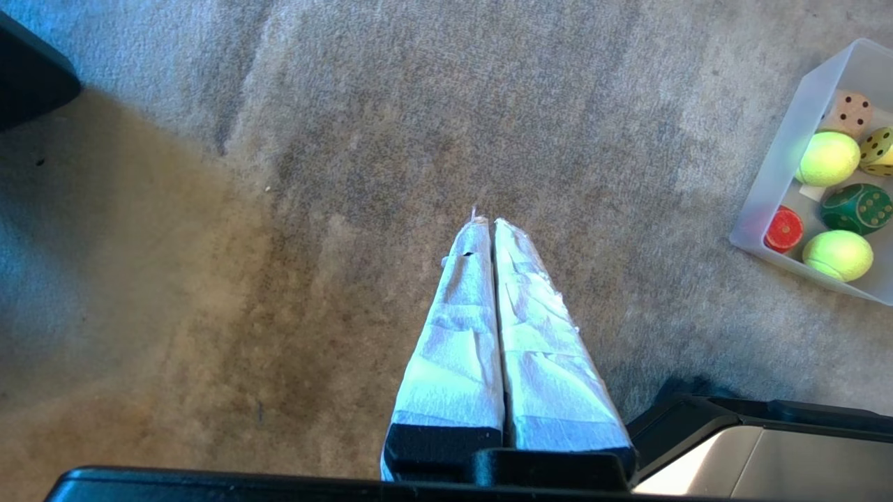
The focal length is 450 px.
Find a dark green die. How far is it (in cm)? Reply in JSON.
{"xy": [857, 208], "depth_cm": 53.4}
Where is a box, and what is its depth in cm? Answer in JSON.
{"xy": [857, 70], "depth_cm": 53.8}
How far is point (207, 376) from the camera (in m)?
0.575
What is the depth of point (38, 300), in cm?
57.1
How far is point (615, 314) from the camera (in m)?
0.577
